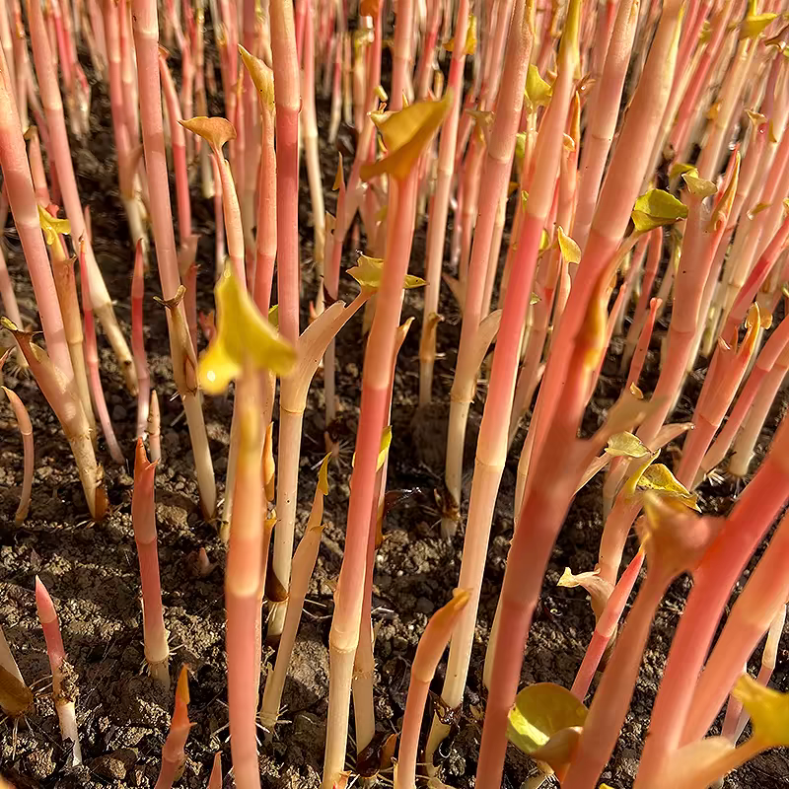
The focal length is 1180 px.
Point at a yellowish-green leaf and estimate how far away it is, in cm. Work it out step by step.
Location: (241, 339)
Endpoints: (229, 266), (240, 373)
Size in pixels = sqrt((240 - 229)**2 + (373 - 266)**2) = 108 px
True size ~ 3.0 cm
Depth = focal length * true size / size in pixels = 1180 * 3.0 / 108 = 32.8 cm
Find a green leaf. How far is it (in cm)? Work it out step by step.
Location: (657, 210)
Endpoints: (632, 216), (684, 204)
Size in pixels = sqrt((684 - 632)**2 + (216 - 204)**2) = 53 px
True size ~ 2.0 cm
Depth = focal length * true size / size in pixels = 1180 * 2.0 / 53 = 44.5 cm
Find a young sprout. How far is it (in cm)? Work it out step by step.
Location: (296, 600)
Endpoints: (266, 728), (329, 454)
Size in pixels = sqrt((329 - 266)**2 + (728 - 454)**2) = 281 px
True size ~ 12.1 cm
Depth = focal length * true size / size in pixels = 1180 * 12.1 / 281 = 50.8 cm
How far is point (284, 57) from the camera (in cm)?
46.9
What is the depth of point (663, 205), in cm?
44.7
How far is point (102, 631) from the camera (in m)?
0.62
